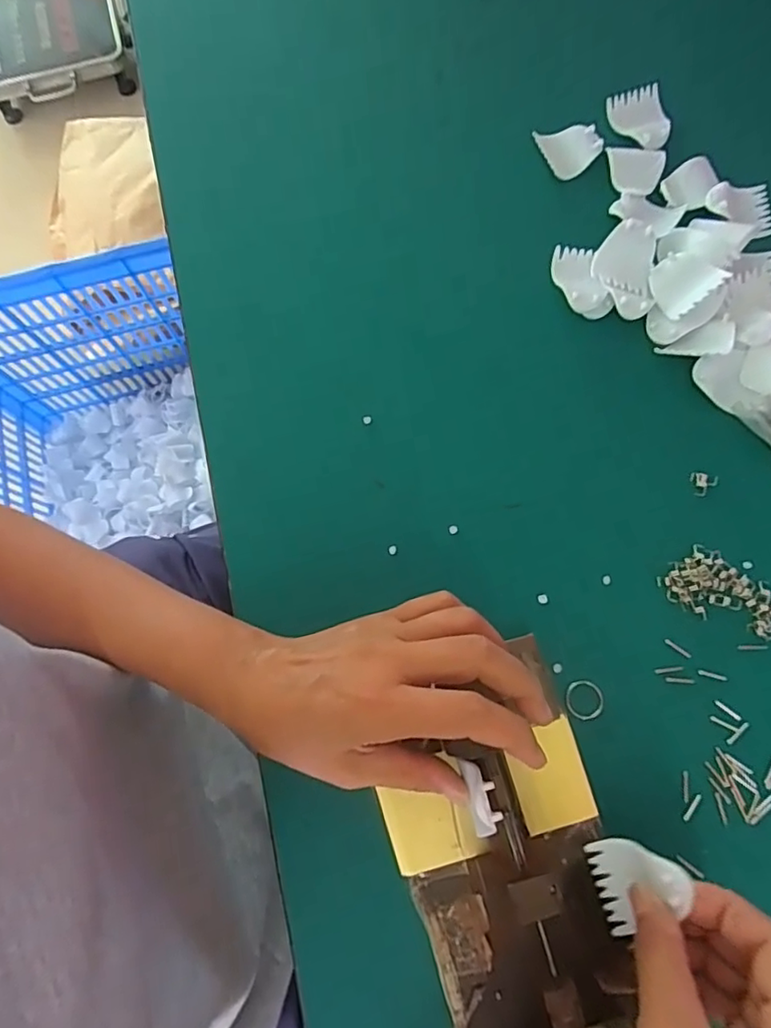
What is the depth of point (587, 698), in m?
0.324
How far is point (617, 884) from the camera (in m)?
0.272
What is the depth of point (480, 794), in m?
0.265
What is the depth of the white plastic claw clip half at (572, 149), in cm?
42.5
